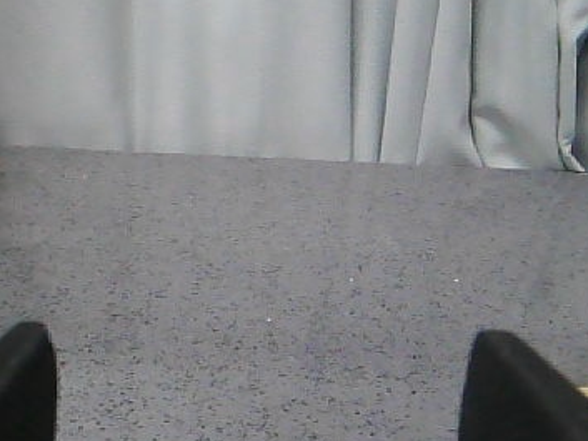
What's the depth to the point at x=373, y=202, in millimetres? 665
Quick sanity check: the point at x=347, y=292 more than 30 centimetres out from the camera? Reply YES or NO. YES
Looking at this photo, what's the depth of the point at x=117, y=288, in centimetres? 53.0
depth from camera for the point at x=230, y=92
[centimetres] 70.9
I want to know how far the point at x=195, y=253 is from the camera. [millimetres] 574
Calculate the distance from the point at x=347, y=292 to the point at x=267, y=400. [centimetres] 12.0
